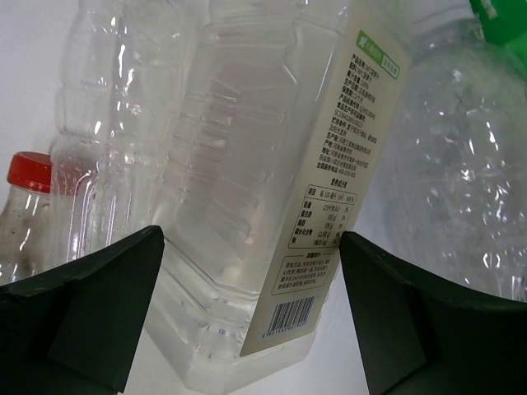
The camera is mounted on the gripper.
Operator: If you covered the half of the photo that doesn't show the red cap at pixel (30, 170), which half would stay visible, right or left?
Robot: Left
Operator: If this photo were printed and then turned round through a half circle, which side would the red-capped bottle at pixel (25, 242) be on, right or left?
Robot: Right
